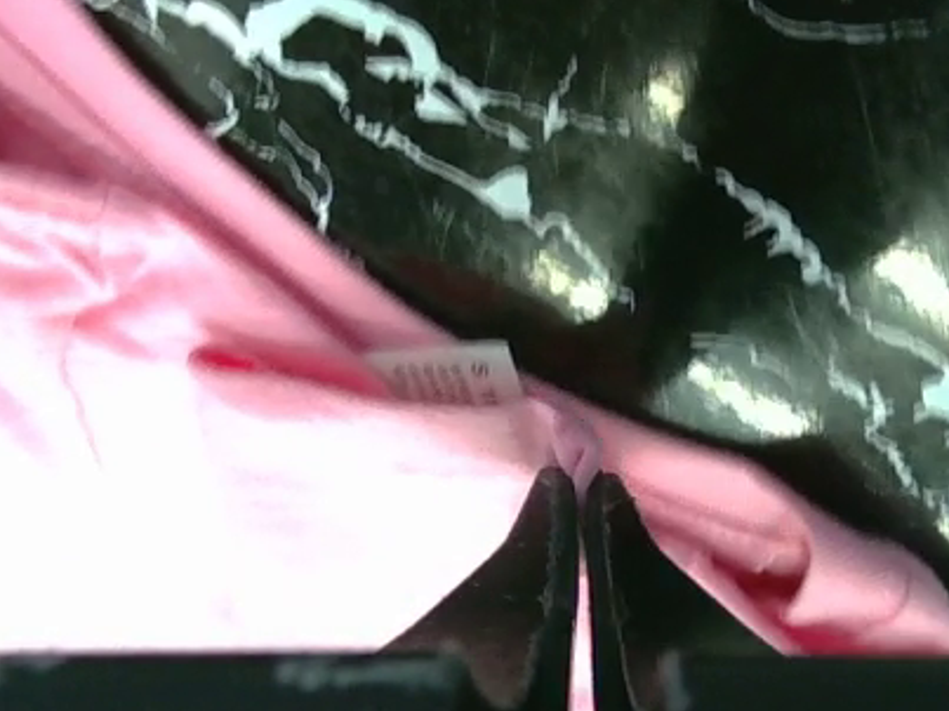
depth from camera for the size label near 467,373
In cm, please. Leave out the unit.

15.0

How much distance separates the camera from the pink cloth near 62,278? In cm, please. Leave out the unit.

14.8

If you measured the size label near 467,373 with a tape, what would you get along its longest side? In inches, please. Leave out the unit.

0.9

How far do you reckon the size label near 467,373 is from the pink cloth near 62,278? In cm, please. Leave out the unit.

6.7

